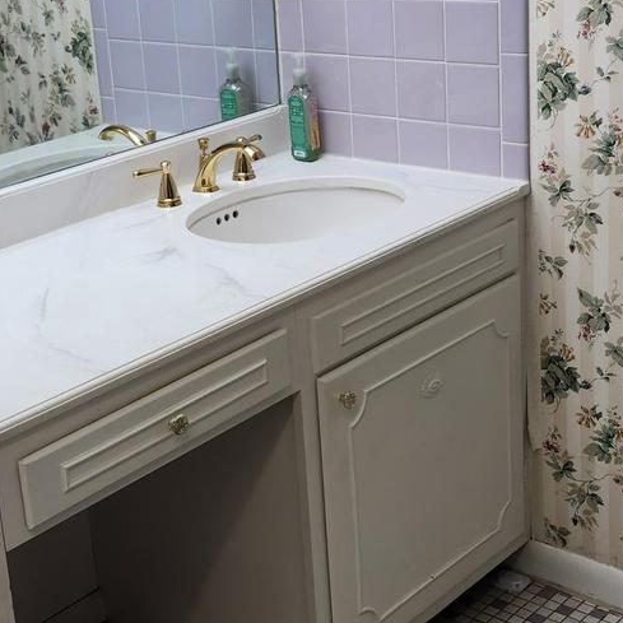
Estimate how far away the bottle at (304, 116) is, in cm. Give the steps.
Opposite edges: (299, 56), (308, 162)
Physical size: about 20.4 cm
Size in pixels = sqrt((308 - 299)^2 + (162 - 56)^2) = 106 px
Focal length: about 1300 px
Depth = focal length * physical size / size in pixels = 1300 * 20.4 / 106 = 250.2 cm
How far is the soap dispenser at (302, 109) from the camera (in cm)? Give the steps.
Opposite edges: (297, 56), (308, 162)
Physical size: about 20.4 cm
Size in pixels = sqrt((308 - 297)^2 + (162 - 56)^2) = 107 px
Depth = focal length * physical size / size in pixels = 1300 * 20.4 / 107 = 247.9 cm
